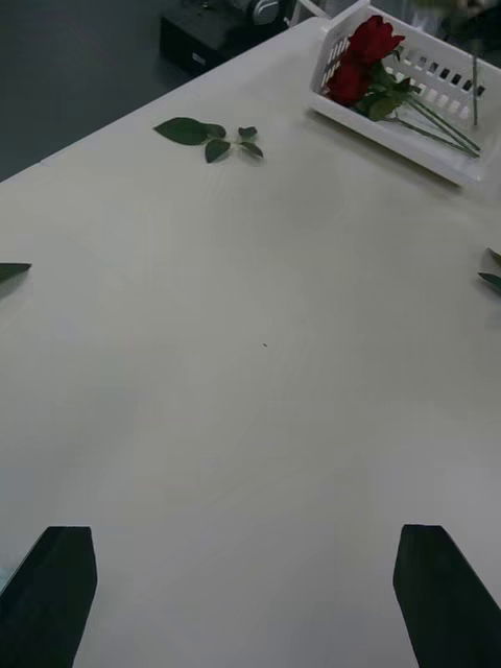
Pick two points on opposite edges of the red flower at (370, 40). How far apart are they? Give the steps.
Physical size ≈ 6.7 cm
Edges: (358, 28), (386, 56)
Size in the image = √((386 - 358)² + (56 - 28)²) = 40 px
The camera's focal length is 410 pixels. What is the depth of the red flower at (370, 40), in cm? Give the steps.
Depth = focal length × physical size / size in the image = 410 × 6.7 / 40 = 68.7 cm
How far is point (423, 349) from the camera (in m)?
0.478
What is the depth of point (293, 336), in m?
0.444
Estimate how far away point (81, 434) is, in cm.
33.8
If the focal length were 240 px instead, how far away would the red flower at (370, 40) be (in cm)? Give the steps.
Depth = focal length × physical size / size in the image = 240 × 6.7 / 40 = 40.2 cm
